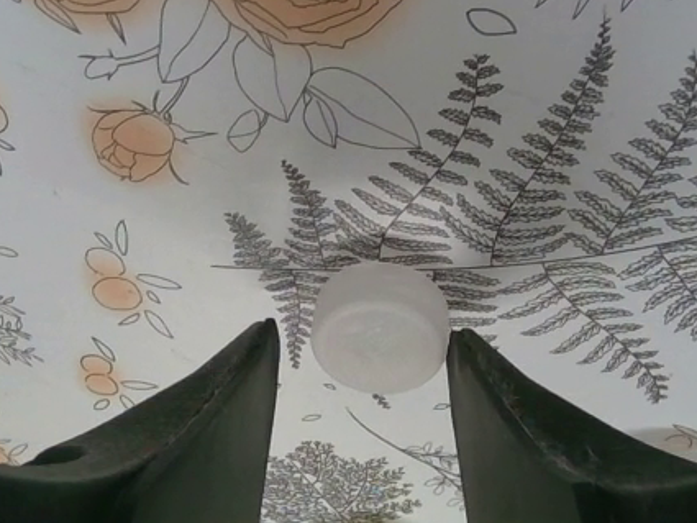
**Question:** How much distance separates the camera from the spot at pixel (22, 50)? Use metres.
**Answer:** 0.129 metres

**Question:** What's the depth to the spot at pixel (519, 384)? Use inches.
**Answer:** 4.1 inches

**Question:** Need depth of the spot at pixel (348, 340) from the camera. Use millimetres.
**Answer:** 138 millimetres

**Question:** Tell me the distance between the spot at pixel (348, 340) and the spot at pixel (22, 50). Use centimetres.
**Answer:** 8.8 centimetres

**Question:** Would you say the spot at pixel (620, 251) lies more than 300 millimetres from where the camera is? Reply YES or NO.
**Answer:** NO

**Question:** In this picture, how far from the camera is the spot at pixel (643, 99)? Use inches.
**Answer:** 4.7 inches

